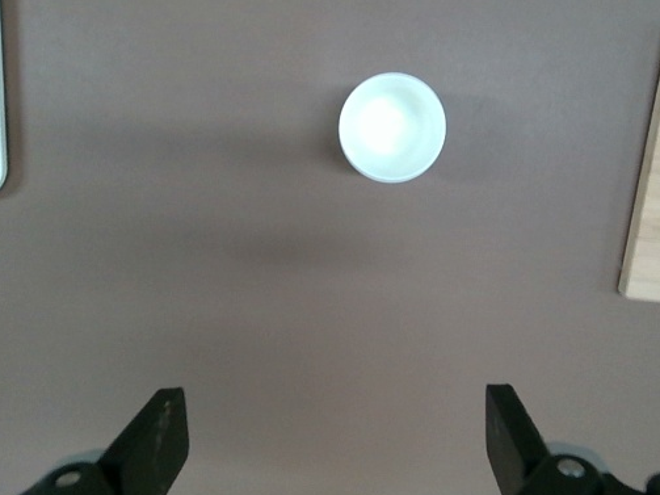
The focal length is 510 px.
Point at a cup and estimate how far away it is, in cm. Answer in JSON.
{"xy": [392, 128], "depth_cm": 39.1}
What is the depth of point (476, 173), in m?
0.443
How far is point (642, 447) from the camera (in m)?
0.487
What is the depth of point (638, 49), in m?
0.417
